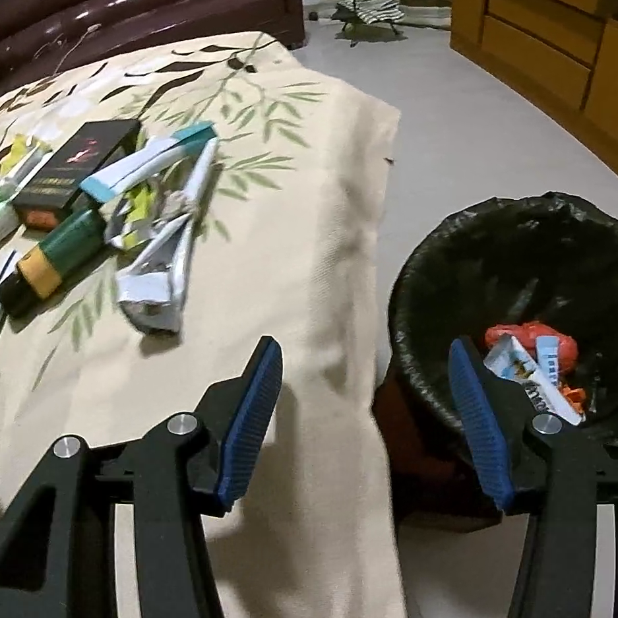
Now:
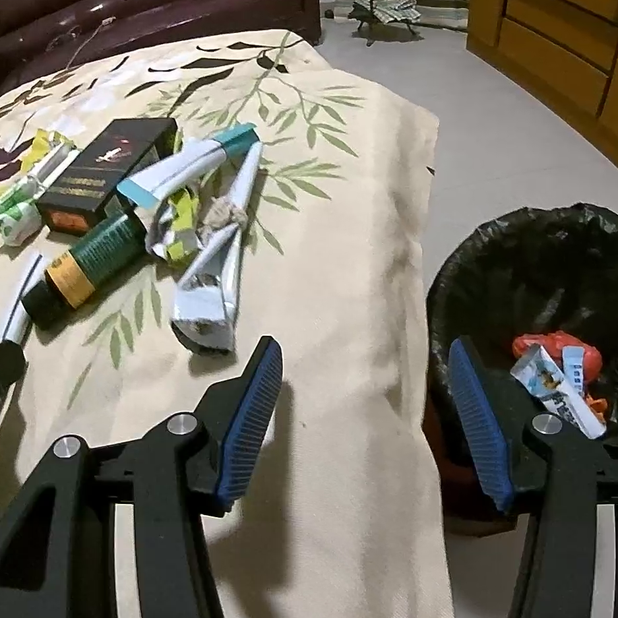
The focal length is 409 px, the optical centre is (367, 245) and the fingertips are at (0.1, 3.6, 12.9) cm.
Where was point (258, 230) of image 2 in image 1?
[210, 220]
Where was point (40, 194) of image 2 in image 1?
[15, 195]
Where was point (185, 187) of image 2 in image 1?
[144, 182]
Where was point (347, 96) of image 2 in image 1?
[308, 92]
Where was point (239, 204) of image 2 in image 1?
[191, 196]
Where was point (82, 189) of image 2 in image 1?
[53, 188]
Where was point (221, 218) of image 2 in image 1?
[173, 209]
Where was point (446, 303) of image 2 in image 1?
[412, 294]
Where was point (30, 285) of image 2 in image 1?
[3, 278]
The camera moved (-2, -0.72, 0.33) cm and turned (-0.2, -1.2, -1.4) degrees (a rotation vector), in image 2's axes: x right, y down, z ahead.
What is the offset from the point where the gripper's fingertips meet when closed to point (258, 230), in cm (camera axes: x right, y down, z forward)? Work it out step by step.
In image 1: (210, 220)
Lens distortion: too large to triangulate
Depth ≈ 17.8 cm
Right of the camera ≈ -4.9 cm
Down from the camera ≈ -0.7 cm
From the fingertips = (right, down, depth) − fingertips = (-4.9, -0.7, 17.8) − (0.1, 3.6, 12.9) = (-5.0, -4.3, 4.9) cm
Is that point where the fingertips would close? no
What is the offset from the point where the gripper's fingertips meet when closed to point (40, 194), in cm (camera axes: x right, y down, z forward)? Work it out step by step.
In image 1: (15, 195)
Lens distortion: too large to triangulate
Depth ≈ 18.4 cm
Right of the camera ≈ -19.5 cm
Down from the camera ≈ -3.0 cm
From the fingertips = (right, down, depth) − fingertips = (-19.5, -3.0, 18.4) − (0.1, 3.6, 12.9) = (-19.6, -6.6, 5.5) cm
Is that point where the fingertips would close? no
